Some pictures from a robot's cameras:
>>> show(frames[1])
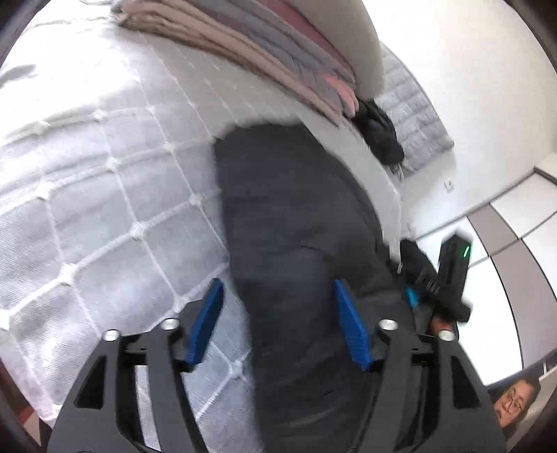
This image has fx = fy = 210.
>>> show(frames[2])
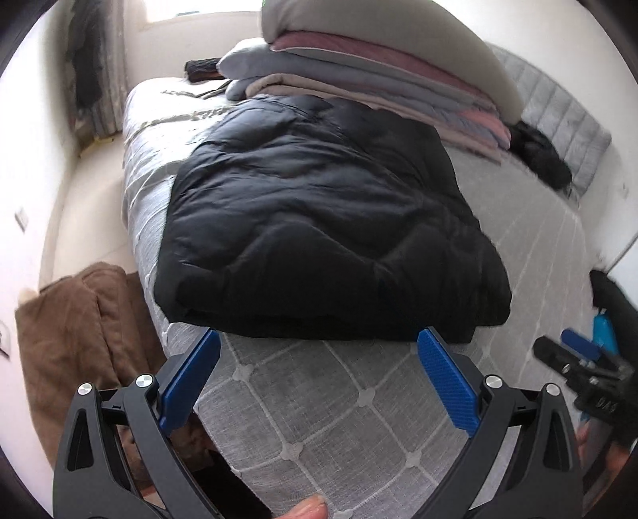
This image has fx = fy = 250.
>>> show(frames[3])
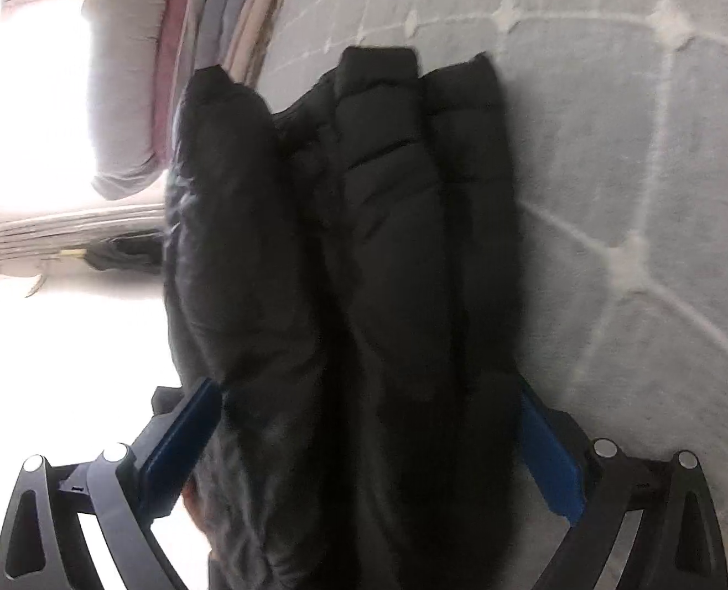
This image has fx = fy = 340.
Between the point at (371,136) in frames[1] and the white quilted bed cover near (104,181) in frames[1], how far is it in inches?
The distance is about 48.2 in.
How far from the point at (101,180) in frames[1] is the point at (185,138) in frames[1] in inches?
Close to 4.1 in.
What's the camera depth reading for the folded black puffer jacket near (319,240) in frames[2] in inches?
5.2 in or so.
